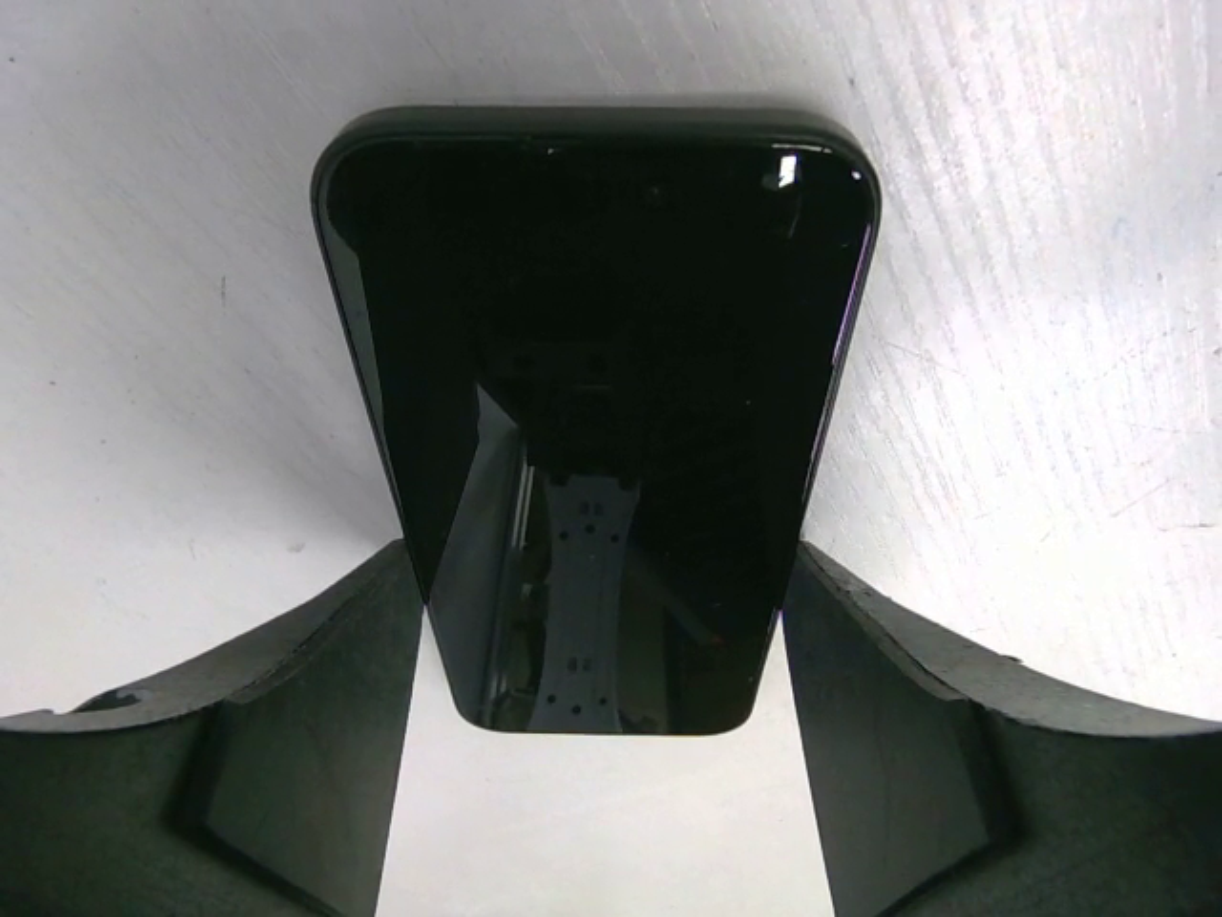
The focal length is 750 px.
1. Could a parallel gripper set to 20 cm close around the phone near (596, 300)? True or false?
True
